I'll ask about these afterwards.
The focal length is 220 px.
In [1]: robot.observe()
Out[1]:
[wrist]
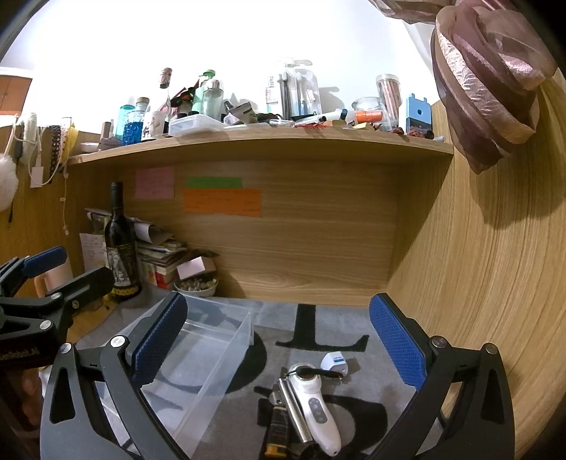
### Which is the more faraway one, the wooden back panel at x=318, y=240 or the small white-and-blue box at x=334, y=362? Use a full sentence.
Of the wooden back panel at x=318, y=240 and the small white-and-blue box at x=334, y=362, the one with the larger depth is the wooden back panel.

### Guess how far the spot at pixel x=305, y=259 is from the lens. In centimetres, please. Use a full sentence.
The distance from the camera to the spot at pixel x=305, y=259 is 50.3 cm.

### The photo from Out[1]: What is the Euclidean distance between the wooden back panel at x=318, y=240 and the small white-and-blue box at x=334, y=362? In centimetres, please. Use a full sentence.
The small white-and-blue box at x=334, y=362 lies at a distance from the wooden back panel at x=318, y=240 of about 28.2 cm.

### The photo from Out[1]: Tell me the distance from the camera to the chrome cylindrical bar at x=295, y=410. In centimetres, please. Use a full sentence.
The camera's distance to the chrome cylindrical bar at x=295, y=410 comes out to 20.0 cm.

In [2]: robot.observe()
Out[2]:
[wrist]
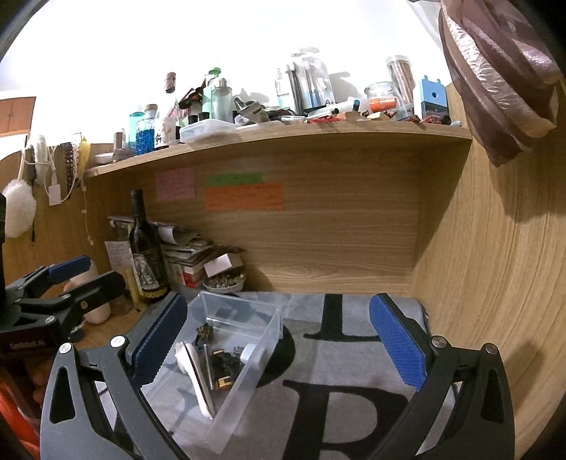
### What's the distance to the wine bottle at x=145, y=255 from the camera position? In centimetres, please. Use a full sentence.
Seen from the camera, the wine bottle at x=145, y=255 lies at a depth of 40.1 cm.

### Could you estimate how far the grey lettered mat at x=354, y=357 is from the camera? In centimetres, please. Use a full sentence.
The z-distance from the camera to the grey lettered mat at x=354, y=357 is 30.1 cm.

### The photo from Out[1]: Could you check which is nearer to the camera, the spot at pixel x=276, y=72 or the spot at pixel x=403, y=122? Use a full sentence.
In the depth comparison of the spot at pixel x=276, y=72 and the spot at pixel x=403, y=122, the closer one is the spot at pixel x=403, y=122.

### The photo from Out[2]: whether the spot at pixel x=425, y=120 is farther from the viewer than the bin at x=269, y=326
no

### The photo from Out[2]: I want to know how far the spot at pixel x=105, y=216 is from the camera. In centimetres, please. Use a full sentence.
Seen from the camera, the spot at pixel x=105, y=216 lies at a depth of 45.6 cm.

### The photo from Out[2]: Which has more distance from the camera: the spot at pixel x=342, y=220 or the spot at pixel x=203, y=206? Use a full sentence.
Checking the spot at pixel x=203, y=206 against the spot at pixel x=342, y=220, the farther from the camera turns out to be the spot at pixel x=203, y=206.

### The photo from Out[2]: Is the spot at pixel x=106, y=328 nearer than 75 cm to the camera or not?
yes

